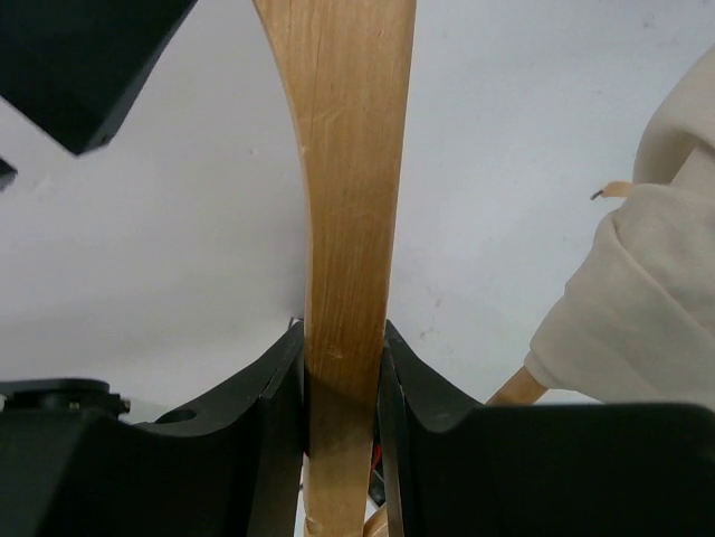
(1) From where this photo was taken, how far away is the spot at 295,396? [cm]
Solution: 10.6 cm.
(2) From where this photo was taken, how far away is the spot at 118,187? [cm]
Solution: 64.3 cm.
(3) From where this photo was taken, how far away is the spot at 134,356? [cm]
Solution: 72.6 cm.
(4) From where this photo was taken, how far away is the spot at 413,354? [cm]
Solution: 10.9 cm.
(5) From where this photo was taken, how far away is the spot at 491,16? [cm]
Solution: 56.2 cm.
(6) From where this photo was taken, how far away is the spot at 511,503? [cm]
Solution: 2.9 cm.
